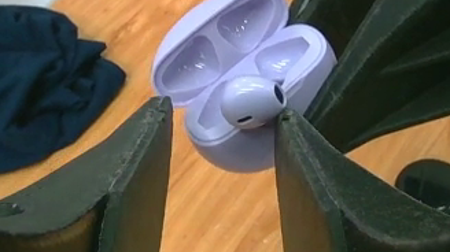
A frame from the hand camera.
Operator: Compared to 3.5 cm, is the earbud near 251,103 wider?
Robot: No
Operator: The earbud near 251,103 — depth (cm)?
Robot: Depth: 14.1 cm.
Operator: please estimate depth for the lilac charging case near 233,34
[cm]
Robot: Roughly 16.0 cm from the viewpoint.
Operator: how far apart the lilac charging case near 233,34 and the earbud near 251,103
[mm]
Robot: Best guess: 27 mm.
